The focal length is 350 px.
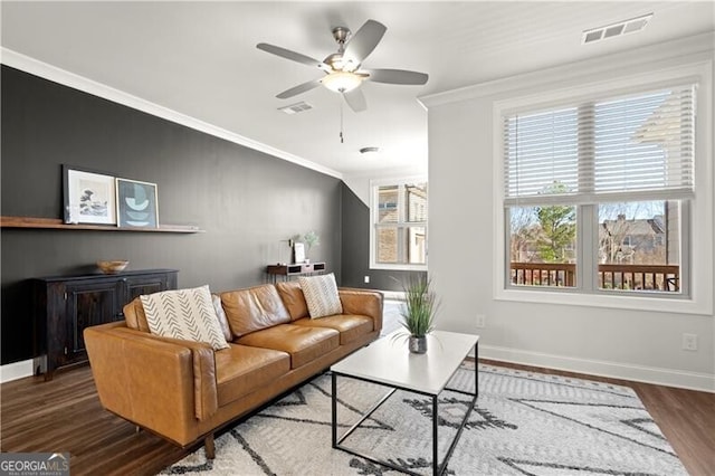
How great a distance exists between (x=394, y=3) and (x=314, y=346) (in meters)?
2.47

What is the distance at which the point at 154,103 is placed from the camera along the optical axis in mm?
3949

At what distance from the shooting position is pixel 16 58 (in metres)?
2.89

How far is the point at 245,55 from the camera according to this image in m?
2.92

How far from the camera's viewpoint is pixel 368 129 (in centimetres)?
483

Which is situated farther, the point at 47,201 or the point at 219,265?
the point at 219,265

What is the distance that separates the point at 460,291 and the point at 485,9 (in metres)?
2.46

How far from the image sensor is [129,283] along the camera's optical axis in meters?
3.44

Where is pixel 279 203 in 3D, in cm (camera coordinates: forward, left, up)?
(606, 134, 59)

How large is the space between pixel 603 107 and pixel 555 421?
266cm

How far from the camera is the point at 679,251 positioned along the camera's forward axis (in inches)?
114

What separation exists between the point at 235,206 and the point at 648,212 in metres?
4.82

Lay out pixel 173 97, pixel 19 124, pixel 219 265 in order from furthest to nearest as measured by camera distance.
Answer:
pixel 219 265 > pixel 173 97 > pixel 19 124

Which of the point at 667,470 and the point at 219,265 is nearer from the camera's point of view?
the point at 667,470

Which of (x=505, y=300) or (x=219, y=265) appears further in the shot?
(x=219, y=265)

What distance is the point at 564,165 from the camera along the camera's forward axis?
10.7ft

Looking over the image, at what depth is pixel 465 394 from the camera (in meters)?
2.65

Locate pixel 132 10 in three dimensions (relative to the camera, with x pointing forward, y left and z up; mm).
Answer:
(2357, 1508, 1523)

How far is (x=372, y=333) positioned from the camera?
3.62 meters

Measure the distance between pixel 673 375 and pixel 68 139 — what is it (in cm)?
564

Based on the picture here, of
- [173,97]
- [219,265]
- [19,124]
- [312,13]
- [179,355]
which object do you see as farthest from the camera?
[219,265]

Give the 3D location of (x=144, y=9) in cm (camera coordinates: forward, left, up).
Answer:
(235, 142, 153)

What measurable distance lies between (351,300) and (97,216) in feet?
8.71
